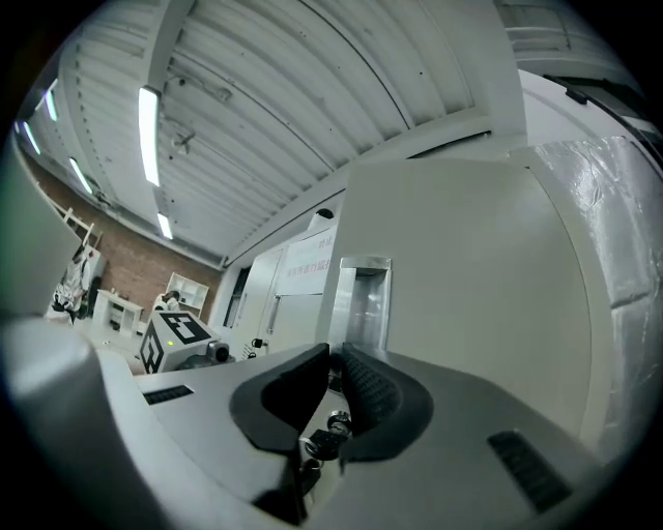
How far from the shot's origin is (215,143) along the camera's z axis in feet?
3.604

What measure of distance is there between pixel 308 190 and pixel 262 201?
712 mm

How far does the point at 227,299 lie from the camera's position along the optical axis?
349.5cm

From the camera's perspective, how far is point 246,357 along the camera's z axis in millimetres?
391

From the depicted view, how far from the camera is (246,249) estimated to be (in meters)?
2.849

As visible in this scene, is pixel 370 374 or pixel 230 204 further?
pixel 230 204

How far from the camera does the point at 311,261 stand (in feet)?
1.137

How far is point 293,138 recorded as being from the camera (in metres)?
1.079

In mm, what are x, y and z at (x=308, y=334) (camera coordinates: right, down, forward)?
(-46, 125, 263)

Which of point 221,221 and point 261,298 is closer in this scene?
point 261,298

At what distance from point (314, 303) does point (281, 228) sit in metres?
1.830

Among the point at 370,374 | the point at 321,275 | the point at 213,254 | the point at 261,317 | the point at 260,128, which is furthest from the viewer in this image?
the point at 213,254

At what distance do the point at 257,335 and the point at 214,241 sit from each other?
413.5 centimetres

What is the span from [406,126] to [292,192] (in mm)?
1301

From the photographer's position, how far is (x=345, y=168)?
4.064 feet

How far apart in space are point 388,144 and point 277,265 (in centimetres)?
117.6

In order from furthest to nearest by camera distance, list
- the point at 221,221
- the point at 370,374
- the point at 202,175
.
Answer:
the point at 221,221
the point at 202,175
the point at 370,374

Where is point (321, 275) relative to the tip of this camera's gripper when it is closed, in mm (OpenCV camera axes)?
(-18, -31, 196)

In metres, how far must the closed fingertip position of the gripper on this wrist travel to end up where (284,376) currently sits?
0.052

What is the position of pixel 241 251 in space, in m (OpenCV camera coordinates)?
(-1.982, -0.286, 3.076)

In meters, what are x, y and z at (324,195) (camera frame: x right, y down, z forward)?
(-0.089, -0.645, 1.388)

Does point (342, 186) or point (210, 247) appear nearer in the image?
point (342, 186)

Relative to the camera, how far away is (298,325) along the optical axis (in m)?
0.290

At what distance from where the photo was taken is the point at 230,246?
3.493 meters

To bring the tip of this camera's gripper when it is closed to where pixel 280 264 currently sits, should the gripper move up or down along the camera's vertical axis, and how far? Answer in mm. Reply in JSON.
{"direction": "up", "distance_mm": 53}

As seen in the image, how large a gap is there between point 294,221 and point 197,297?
4.194m

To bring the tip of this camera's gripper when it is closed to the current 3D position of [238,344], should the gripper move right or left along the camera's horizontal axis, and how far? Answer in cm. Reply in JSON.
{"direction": "left", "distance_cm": 32.5}
